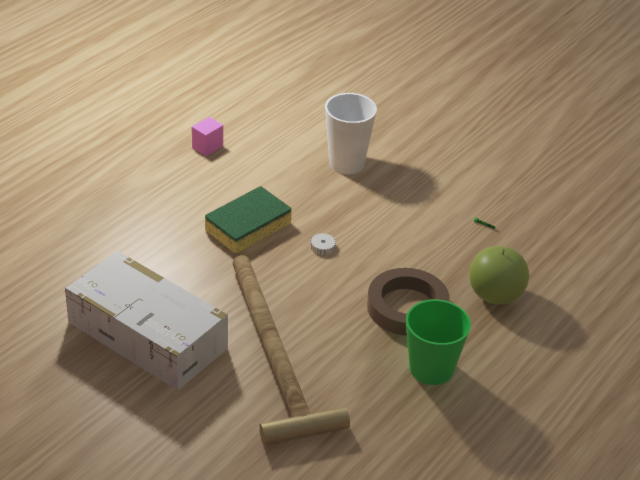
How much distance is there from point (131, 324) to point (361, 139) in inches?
20.14

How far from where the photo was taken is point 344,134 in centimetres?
206.0

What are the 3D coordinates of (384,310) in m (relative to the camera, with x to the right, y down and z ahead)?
(0.087, 0.096, 1.853)

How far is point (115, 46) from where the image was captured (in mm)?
2363

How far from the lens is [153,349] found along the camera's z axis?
5.710ft

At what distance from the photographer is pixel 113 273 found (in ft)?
5.99

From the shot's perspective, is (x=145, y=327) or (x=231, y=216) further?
(x=231, y=216)

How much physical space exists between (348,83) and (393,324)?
60.2cm

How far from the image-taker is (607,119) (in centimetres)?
226.6

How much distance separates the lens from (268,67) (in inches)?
91.97

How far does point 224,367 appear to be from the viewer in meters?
1.79

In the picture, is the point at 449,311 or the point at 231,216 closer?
the point at 449,311

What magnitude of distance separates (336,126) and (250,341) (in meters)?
0.40

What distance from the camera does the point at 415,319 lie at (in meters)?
1.78

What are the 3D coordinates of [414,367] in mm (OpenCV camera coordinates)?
(123, 166, 1777)

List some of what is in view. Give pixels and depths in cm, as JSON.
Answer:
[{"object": "hammer", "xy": [283, 371], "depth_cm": 175.6}]

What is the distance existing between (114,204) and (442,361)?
0.58 m

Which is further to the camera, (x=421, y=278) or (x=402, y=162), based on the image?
(x=402, y=162)
